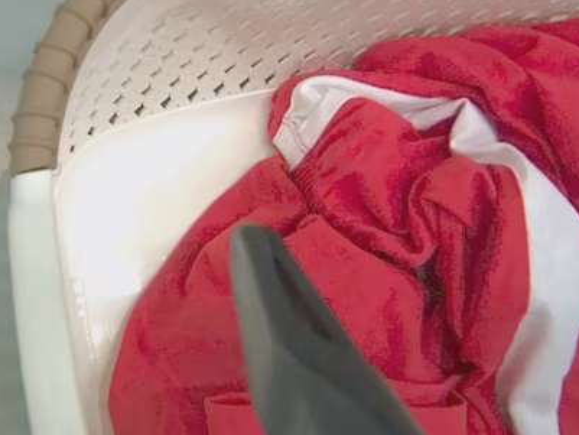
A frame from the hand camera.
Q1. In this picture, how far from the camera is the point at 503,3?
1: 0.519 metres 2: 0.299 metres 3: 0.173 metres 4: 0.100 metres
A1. 2

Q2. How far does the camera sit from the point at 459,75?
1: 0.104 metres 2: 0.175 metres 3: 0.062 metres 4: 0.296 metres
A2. 4

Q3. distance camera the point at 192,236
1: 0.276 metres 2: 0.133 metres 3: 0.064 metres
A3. 1

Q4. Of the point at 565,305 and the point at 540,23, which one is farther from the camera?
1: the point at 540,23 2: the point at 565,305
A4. 1

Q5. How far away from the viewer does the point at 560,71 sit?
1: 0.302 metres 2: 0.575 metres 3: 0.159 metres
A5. 1

